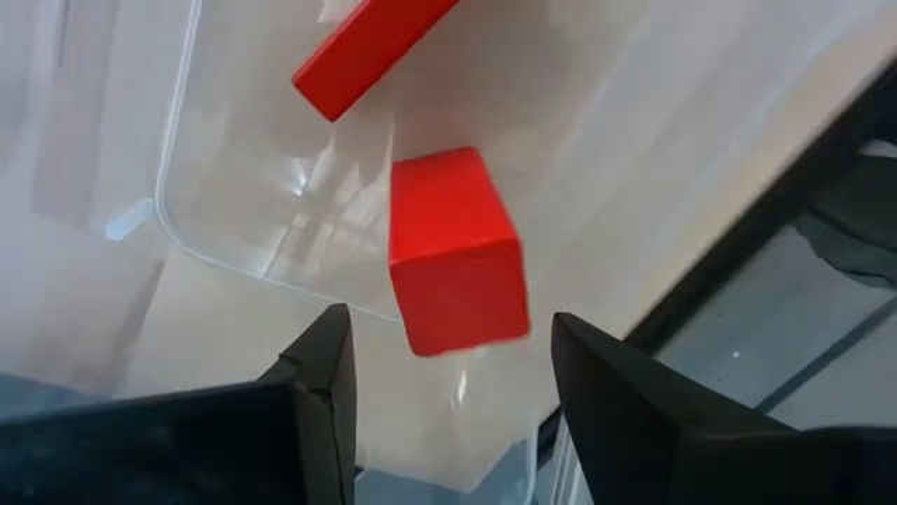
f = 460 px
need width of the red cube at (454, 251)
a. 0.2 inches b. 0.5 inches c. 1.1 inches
c. 1.1 inches
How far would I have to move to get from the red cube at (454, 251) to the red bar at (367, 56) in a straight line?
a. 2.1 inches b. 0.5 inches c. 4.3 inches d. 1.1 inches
a. 2.1 inches
